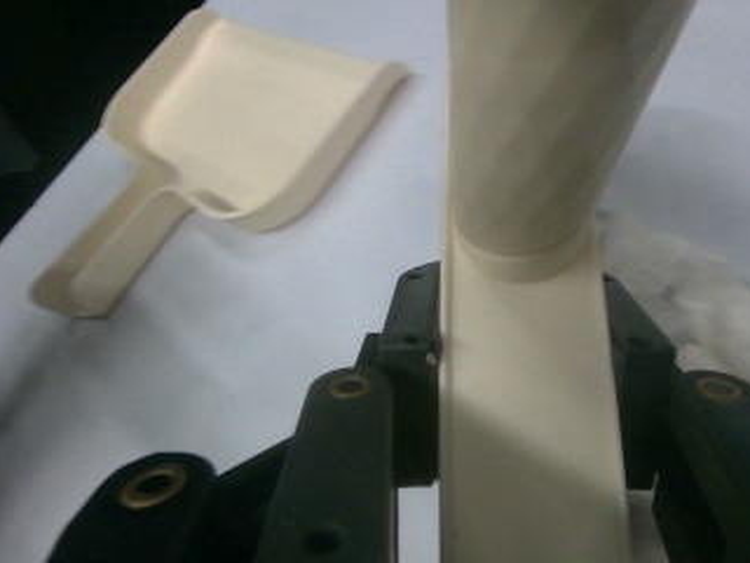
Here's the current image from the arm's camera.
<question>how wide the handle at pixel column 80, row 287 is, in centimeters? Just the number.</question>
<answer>3.0</answer>
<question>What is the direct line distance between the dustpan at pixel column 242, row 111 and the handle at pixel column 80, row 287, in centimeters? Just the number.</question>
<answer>11.8</answer>
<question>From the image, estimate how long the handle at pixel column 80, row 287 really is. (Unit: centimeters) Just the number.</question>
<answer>7.8</answer>
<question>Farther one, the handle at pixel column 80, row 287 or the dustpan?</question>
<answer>dustpan</answer>
